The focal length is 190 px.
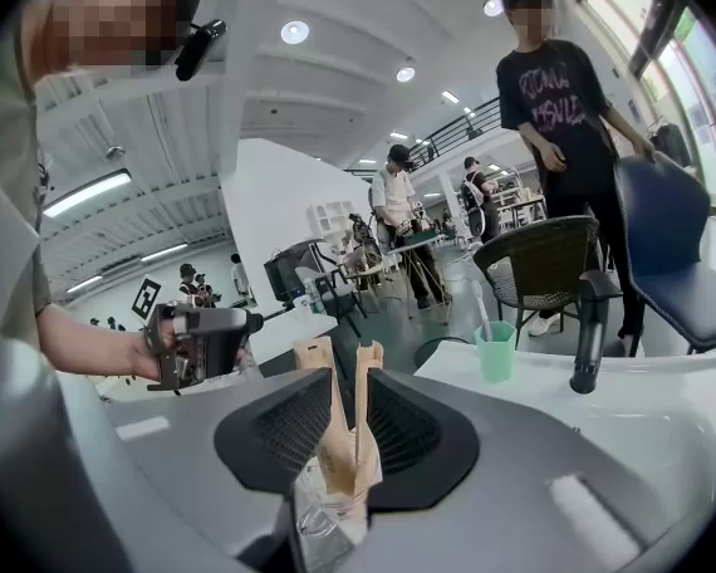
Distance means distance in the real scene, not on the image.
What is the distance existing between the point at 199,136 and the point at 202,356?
2.575 m

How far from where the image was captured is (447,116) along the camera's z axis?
13.325ft

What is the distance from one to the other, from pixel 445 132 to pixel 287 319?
21.193 feet

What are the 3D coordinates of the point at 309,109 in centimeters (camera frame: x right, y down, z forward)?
(-129.4, -478.7, 393.7)

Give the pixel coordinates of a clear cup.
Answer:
(318,520)

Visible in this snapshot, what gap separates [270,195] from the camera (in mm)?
2648

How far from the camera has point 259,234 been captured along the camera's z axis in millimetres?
2468

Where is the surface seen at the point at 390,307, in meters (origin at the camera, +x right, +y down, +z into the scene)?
(0.371, 0.241, 2.193)

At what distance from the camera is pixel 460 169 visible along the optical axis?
14.413ft

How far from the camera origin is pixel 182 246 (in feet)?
10.763

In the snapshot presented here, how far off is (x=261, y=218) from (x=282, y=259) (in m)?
0.886

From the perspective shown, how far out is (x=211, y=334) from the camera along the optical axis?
0.197 meters

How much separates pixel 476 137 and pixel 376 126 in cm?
308.0

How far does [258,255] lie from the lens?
2.421 m

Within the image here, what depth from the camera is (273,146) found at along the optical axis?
9.098ft

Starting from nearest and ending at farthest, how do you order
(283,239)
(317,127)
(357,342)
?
(357,342) → (283,239) → (317,127)

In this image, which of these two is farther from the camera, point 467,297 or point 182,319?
point 467,297

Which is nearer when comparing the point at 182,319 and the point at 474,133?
the point at 182,319
